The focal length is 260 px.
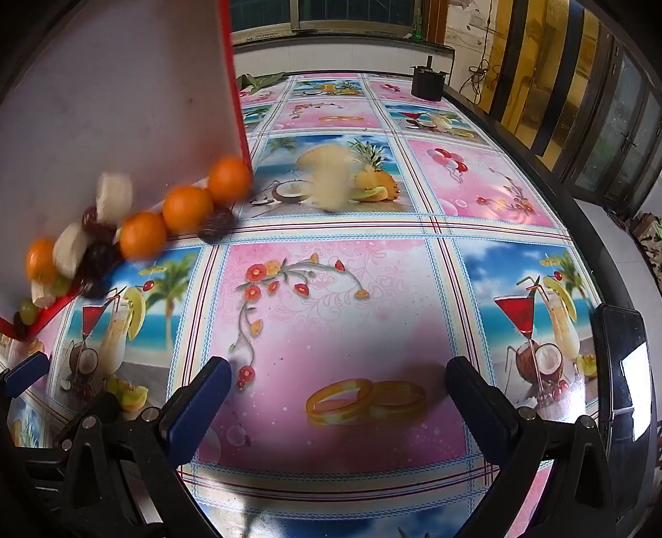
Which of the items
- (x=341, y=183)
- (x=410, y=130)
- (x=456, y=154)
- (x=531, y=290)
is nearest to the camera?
(x=531, y=290)

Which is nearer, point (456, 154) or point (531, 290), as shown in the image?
point (531, 290)

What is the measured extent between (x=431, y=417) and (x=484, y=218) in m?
0.15

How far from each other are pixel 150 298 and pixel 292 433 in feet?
0.39

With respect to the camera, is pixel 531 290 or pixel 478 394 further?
pixel 531 290

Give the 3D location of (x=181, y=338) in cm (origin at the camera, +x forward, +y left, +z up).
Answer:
(11.9, 8.1, -3.6)

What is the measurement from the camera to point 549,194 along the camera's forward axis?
19.5 cm

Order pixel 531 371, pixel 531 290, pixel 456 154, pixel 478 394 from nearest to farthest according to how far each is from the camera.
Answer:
1. pixel 478 394
2. pixel 531 371
3. pixel 531 290
4. pixel 456 154

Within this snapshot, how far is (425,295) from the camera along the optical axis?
132 millimetres

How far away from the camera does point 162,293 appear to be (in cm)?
13.6

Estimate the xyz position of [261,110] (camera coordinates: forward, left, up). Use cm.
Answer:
(31.9, 10.3, 23.7)

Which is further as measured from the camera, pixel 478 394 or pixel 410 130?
pixel 410 130

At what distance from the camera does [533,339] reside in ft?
0.36

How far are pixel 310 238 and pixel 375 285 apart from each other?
51 mm

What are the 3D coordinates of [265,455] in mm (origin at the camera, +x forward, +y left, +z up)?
(85, 29, -78)

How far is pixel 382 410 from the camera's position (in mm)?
97

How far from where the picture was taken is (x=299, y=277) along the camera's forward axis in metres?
0.14

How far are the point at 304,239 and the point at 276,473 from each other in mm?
129

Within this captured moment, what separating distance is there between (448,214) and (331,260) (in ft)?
0.31

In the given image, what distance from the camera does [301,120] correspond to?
0.915 ft

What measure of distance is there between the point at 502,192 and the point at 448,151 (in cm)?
7.5

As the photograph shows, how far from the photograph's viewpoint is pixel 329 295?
5.27 inches

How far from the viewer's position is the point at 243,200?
185 millimetres
